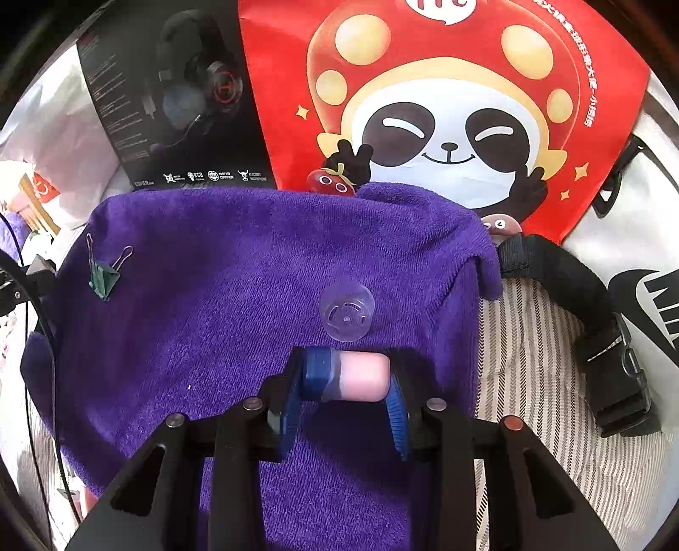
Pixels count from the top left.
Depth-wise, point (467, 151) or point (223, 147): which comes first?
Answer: point (467, 151)
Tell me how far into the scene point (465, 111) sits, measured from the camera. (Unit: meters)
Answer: 0.097
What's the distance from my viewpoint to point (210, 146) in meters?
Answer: 0.170
